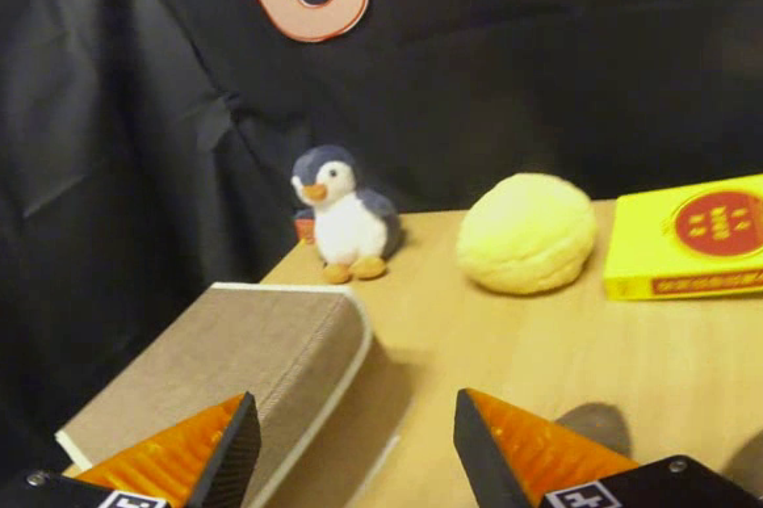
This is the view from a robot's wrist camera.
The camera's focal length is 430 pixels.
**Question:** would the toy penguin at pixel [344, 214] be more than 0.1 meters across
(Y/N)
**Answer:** Y

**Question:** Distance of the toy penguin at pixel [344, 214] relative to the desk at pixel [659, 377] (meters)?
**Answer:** about 0.488 meters

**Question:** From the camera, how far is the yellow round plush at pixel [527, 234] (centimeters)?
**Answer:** about 45.2 centimeters

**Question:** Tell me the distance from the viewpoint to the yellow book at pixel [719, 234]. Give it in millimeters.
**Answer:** about 355 millimeters

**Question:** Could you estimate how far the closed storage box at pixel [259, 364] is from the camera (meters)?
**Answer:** about 0.306 meters

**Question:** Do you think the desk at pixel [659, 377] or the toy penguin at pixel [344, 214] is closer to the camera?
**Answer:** the desk

